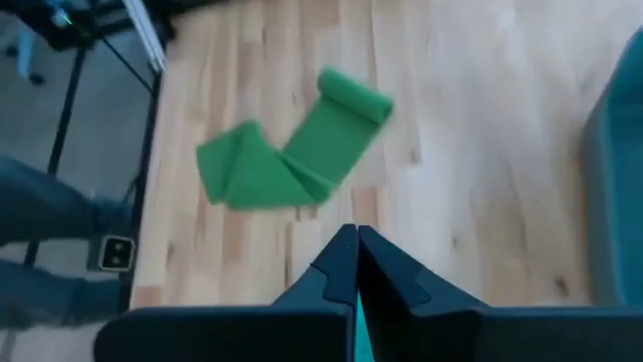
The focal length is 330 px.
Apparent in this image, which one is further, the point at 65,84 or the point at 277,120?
the point at 65,84

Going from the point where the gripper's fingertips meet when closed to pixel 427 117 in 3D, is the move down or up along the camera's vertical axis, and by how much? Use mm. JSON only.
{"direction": "up", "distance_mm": 98}

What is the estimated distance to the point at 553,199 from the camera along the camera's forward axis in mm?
331

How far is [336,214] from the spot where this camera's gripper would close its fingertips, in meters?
0.285

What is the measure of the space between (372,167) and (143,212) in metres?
0.345

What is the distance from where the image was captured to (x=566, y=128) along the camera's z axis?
347mm

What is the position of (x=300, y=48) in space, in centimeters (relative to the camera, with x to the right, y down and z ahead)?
(-4.0, -20.0, 48.3)

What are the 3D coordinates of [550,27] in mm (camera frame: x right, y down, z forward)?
(266, -185, 384)

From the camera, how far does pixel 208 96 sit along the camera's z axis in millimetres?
509

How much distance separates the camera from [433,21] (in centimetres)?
43.2

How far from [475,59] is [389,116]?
0.126m

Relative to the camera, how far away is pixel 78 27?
63.1 centimetres

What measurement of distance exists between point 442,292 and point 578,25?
0.461m

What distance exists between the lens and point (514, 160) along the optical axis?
1.157ft

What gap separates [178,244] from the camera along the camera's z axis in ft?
1.462

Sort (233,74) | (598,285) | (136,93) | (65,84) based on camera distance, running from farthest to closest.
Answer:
(65,84) > (136,93) > (233,74) > (598,285)

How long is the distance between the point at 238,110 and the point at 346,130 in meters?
0.175

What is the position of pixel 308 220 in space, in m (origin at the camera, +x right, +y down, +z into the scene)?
(-0.023, 0.047, 0.401)

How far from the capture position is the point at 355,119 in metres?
0.417

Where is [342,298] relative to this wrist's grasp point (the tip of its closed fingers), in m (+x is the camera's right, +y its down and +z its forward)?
(-0.008, 0.003, -0.049)

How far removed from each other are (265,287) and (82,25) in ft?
2.103

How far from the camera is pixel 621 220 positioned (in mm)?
307

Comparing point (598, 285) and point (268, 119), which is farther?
point (268, 119)

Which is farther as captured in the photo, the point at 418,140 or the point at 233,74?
the point at 233,74

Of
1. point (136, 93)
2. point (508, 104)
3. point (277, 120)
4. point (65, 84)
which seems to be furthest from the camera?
point (65, 84)

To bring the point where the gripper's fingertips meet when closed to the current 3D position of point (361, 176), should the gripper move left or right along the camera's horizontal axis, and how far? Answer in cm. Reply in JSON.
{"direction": "right", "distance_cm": 3.1}

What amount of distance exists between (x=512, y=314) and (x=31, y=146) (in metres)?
2.458
